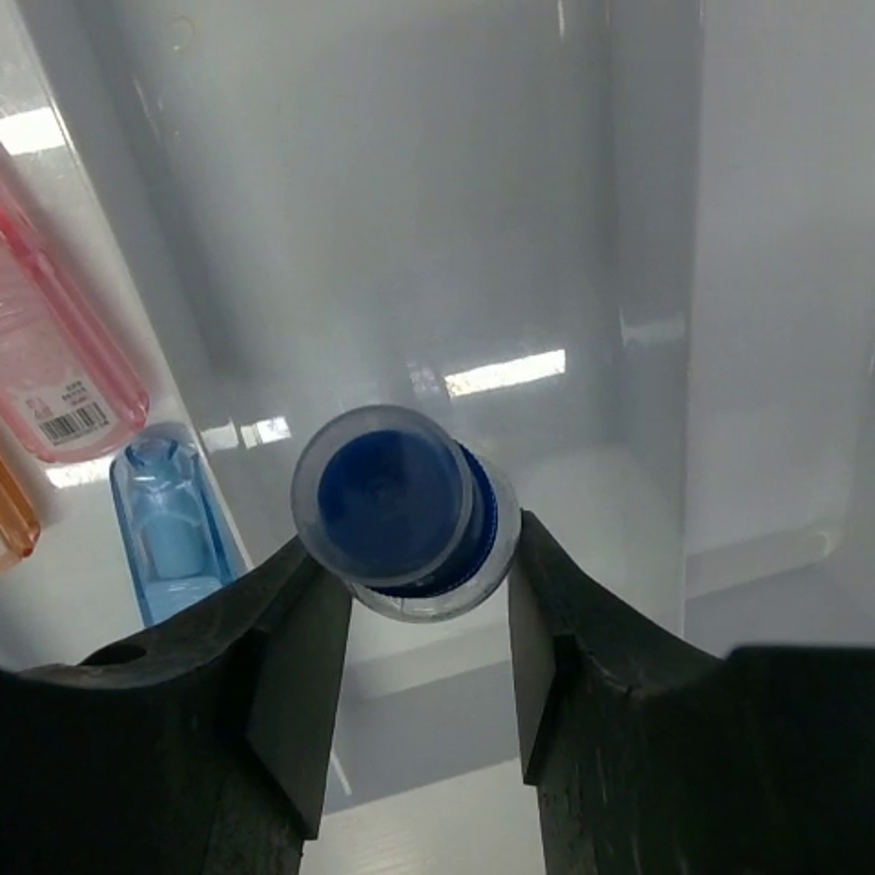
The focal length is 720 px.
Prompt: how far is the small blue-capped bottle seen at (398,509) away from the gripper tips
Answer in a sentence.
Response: Distance is 2.2 inches.

